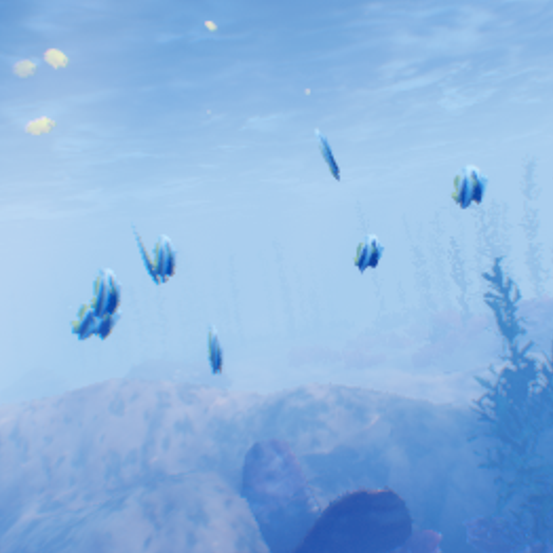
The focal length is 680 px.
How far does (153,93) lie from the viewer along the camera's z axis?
26406 mm

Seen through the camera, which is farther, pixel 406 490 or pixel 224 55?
pixel 224 55

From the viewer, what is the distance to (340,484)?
12.8 meters

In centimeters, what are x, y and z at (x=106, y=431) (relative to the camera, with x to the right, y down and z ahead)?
(-371, 347, 1604)

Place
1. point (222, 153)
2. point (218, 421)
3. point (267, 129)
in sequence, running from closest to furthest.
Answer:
1. point (218, 421)
2. point (267, 129)
3. point (222, 153)

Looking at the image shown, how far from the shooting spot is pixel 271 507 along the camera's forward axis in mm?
11441

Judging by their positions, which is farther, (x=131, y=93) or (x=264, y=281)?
(x=264, y=281)

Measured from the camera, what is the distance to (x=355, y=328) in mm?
48876

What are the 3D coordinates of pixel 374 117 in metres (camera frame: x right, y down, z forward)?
(5.63, -8.92, 36.92)

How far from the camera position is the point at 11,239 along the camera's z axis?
75530 millimetres

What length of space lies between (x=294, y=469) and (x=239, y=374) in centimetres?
2520

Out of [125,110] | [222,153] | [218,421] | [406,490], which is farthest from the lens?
[222,153]

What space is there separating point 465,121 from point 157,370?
82.5 ft

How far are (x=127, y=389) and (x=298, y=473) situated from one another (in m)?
6.43

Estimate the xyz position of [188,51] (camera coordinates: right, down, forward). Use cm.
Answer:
(-268, -726, 2199)

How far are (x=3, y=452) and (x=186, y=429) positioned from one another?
4130 millimetres

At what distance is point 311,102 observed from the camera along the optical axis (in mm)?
31319

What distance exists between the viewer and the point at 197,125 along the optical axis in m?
33.0

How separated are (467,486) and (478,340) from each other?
16.8 metres

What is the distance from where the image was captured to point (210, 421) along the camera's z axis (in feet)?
52.5

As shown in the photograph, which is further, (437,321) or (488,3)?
(437,321)

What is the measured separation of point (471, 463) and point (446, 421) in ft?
4.31

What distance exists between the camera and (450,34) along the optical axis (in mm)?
23653
